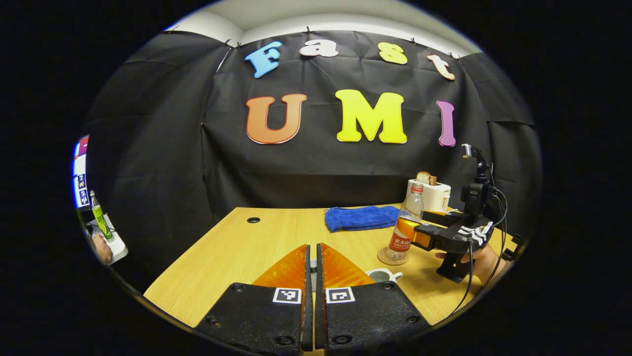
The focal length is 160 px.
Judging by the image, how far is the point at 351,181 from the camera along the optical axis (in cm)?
67.8

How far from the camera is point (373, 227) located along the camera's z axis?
497mm

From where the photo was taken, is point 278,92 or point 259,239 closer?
point 259,239

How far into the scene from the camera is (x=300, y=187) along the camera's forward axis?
70.1cm

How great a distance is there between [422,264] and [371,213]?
314 millimetres

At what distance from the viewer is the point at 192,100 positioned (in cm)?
52.3

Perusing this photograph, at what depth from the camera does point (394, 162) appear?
65.0 centimetres

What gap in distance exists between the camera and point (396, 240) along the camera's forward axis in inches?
11.97

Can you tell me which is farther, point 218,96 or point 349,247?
point 218,96

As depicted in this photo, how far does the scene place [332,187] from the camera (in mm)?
691

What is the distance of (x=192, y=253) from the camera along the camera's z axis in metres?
0.30

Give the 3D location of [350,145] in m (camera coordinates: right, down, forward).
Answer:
(0.163, -0.177, 0.663)

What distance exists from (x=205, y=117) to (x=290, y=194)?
2.152 ft

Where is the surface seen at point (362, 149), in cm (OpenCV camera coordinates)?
(21.4, -15.8, 66.0)

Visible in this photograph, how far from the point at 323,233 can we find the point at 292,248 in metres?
0.13

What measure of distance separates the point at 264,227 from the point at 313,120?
546 mm

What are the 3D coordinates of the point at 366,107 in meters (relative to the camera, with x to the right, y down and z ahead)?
(0.246, -0.385, 0.631)

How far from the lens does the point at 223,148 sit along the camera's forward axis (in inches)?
26.75

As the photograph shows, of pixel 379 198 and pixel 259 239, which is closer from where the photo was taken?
pixel 259 239

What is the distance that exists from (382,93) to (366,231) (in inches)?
27.92

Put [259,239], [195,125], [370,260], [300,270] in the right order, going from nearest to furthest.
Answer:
1. [300,270]
2. [370,260]
3. [259,239]
4. [195,125]

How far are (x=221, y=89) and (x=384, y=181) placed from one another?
1022 millimetres

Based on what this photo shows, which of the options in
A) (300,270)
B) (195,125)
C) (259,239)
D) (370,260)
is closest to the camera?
(300,270)
